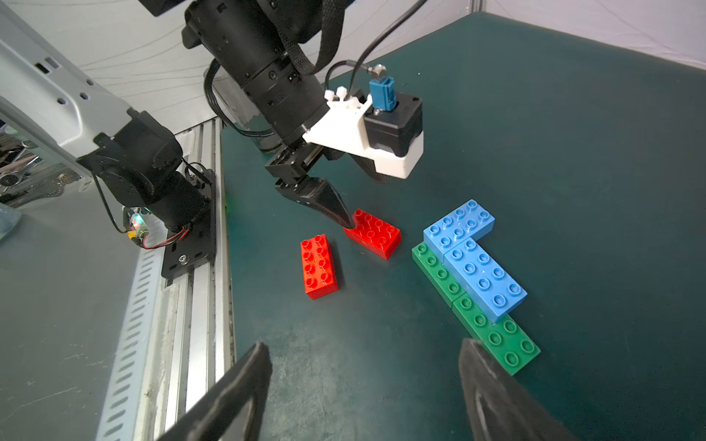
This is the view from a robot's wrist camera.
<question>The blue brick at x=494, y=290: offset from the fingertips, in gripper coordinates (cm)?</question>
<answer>right: 12.0 cm, down: 6.0 cm, forward: 10.5 cm</answer>
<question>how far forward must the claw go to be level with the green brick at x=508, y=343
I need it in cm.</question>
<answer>8.2 cm</answer>
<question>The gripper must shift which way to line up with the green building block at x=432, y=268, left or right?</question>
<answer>right</answer>
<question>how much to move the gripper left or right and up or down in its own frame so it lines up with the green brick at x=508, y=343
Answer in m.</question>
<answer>right: 0.130 m, down: 0.094 m</answer>
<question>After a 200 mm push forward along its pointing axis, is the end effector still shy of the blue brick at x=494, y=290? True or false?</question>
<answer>false</answer>
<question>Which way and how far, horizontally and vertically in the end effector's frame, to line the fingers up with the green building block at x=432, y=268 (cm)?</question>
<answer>right: 7.9 cm, down: 7.0 cm</answer>
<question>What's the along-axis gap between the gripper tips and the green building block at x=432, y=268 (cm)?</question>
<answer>14.7 cm</answer>
